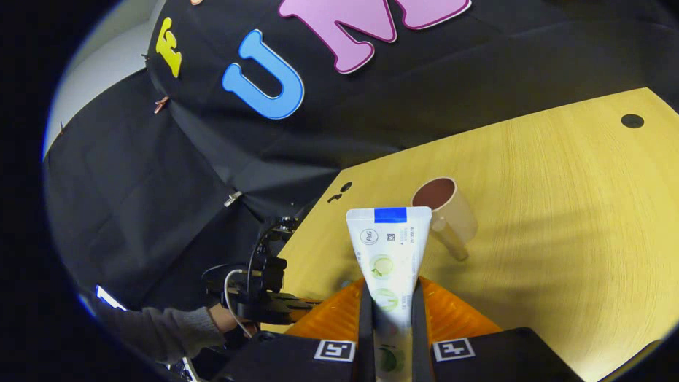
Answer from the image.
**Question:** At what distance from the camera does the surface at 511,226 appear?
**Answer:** Somewhere near 27 centimeters.

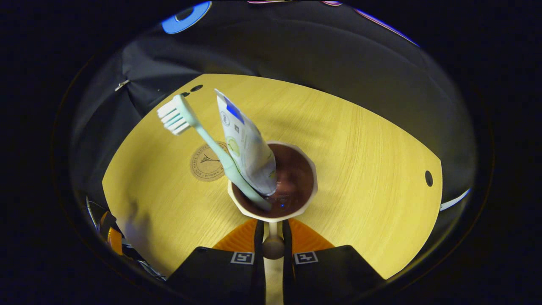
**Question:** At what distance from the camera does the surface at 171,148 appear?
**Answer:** Somewhere near 26 centimeters.

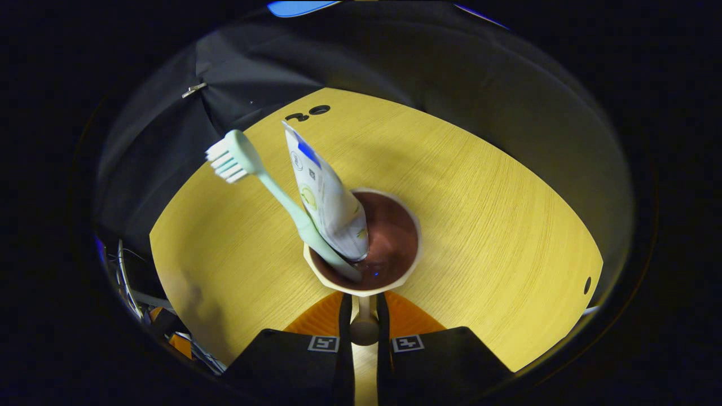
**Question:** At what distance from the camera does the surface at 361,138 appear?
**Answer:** Somewhere near 31 centimeters.

